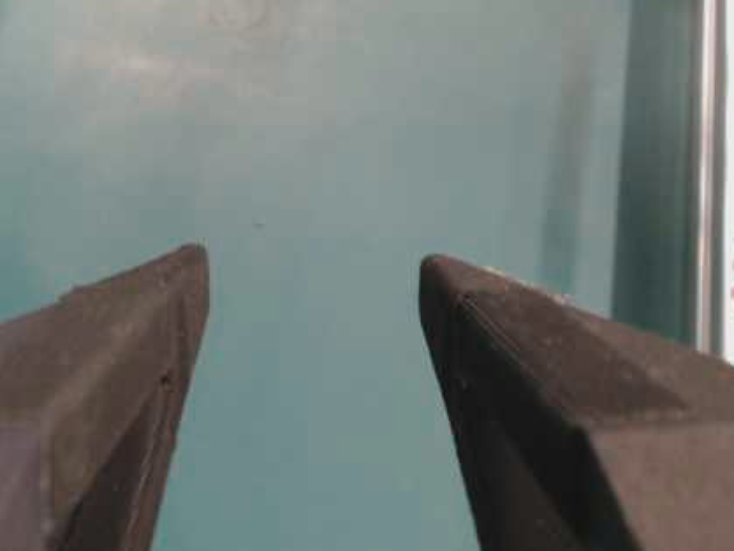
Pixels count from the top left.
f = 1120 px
For the spot at (374,513) and the spot at (416,199), whose distance to the camera is larger? Use a full sentence.
Between the spot at (374,513) and the spot at (416,199), the greater distance from the camera belongs to the spot at (416,199).
Quick sanity check: the spot at (442,185) more than 20 centimeters out from the camera?
yes
From the camera, how far is the spot at (150,203), in cm? Use a full sentence.
From the lens, the spot at (150,203) is about 33.3 centimeters away.
How far does the camera sit from the spot at (220,236), in cm? Use a full sentence.
The spot at (220,236) has a depth from the camera of 33.1 centimeters.
